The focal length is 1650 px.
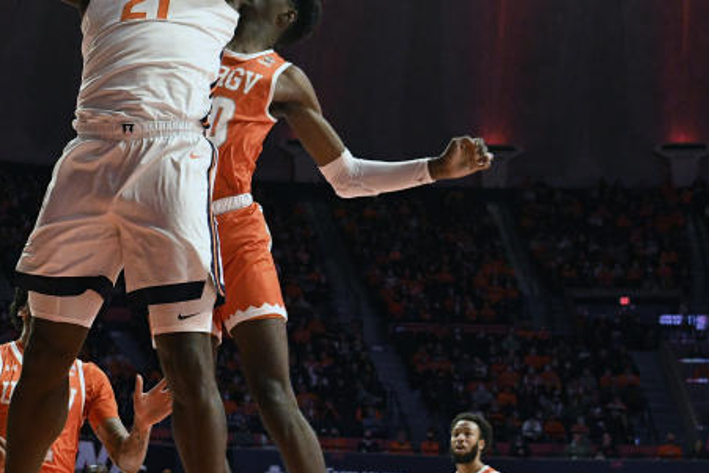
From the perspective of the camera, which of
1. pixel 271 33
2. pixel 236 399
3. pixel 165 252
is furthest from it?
pixel 236 399

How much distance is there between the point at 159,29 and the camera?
5.85 m

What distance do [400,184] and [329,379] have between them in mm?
26153

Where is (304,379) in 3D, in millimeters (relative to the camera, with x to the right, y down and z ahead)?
(-1000, 2835, 32835)

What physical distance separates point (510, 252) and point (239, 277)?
105ft

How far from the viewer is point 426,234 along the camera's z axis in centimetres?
3791

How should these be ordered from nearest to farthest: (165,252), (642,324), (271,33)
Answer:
(165,252) < (271,33) < (642,324)

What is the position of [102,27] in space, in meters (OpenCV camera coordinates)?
(-0.91, -0.76, 5.96)

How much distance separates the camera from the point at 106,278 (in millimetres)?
5719

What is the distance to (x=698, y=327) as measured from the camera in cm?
3672

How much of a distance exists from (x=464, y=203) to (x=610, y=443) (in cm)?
854

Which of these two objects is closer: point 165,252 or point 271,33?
point 165,252

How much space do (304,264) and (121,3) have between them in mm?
30492

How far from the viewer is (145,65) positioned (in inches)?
228

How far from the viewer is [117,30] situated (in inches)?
233

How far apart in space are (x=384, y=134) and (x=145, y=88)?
31999 millimetres

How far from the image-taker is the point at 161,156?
566 cm

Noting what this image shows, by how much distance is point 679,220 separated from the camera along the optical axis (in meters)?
38.5

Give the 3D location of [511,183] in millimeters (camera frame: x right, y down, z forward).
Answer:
(3741, -1276, 39464)

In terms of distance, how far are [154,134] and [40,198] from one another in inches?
1215

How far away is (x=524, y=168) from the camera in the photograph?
130ft

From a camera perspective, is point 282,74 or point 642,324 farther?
point 642,324

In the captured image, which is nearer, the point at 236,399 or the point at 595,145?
the point at 236,399
